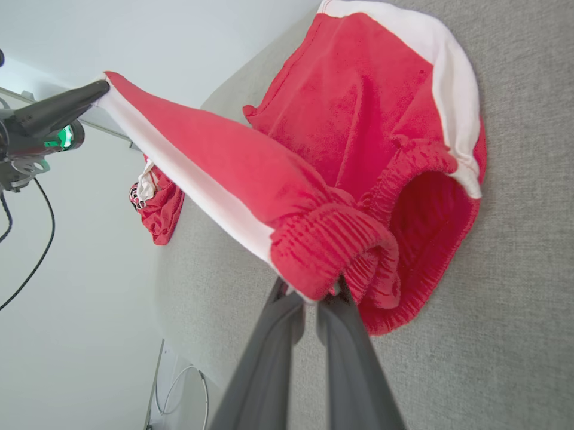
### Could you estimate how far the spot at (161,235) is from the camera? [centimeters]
52.9 cm

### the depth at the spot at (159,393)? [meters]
1.310 m

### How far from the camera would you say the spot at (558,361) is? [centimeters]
9.7 cm

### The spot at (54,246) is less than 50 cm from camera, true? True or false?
false

